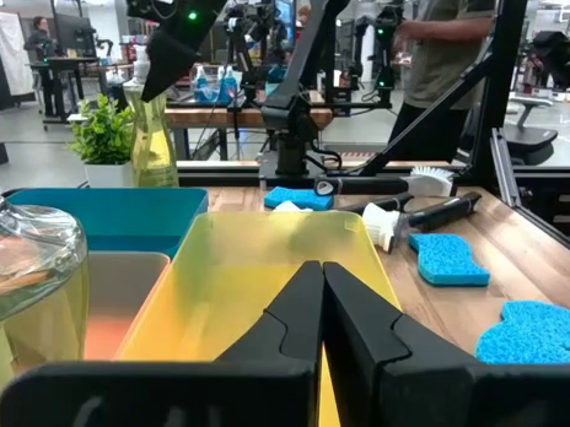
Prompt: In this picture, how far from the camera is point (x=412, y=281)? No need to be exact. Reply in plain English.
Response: The distance between the lens and point (x=412, y=281) is 18 in.

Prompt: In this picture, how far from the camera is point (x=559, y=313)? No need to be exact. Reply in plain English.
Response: The distance between the lens and point (x=559, y=313) is 15 in.

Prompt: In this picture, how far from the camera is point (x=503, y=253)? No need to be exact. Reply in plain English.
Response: The distance between the lens and point (x=503, y=253) is 21 in.

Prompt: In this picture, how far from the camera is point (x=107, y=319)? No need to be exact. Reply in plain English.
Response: The distance between the lens and point (x=107, y=319) is 16 in.

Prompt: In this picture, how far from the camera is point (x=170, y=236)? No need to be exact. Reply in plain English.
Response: The distance between the lens and point (x=170, y=236) is 21 in.

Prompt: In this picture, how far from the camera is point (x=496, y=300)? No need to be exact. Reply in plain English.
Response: The distance between the lens and point (x=496, y=300) is 17 in.

